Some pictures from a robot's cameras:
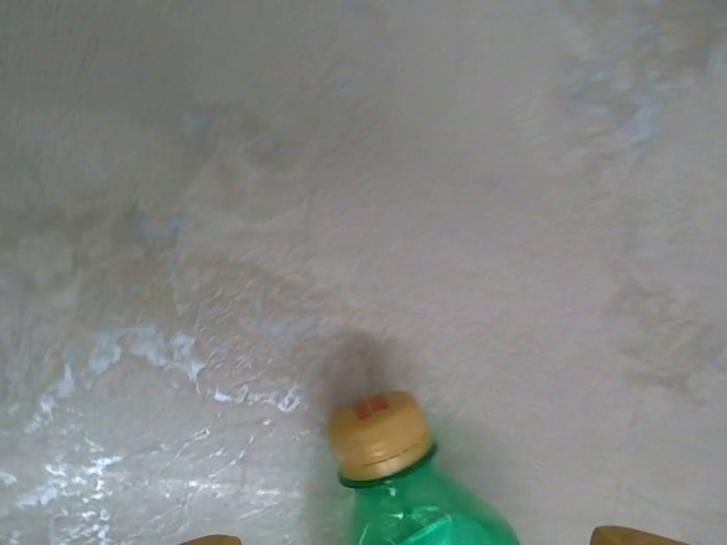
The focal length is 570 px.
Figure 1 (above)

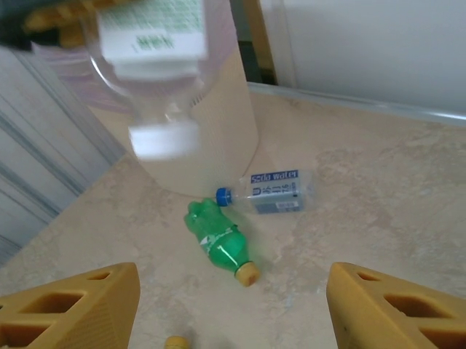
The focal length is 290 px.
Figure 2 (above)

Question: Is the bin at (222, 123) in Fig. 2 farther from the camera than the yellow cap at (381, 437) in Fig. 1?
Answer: Yes

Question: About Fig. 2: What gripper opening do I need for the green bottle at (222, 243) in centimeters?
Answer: 5.6 centimeters

